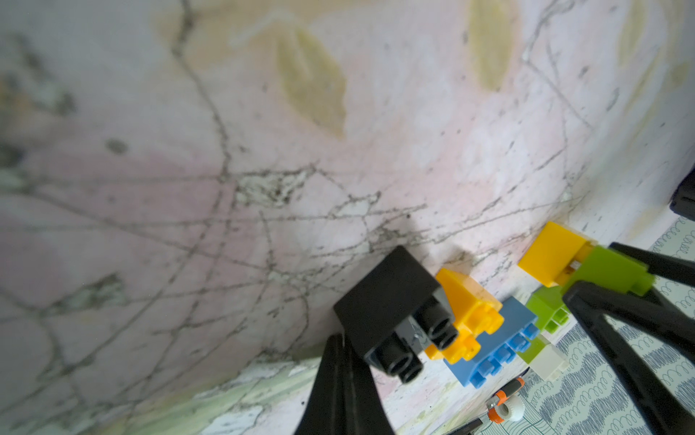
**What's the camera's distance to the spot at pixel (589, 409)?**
Roughly 0.558 metres

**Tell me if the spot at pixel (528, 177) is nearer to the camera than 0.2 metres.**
Yep

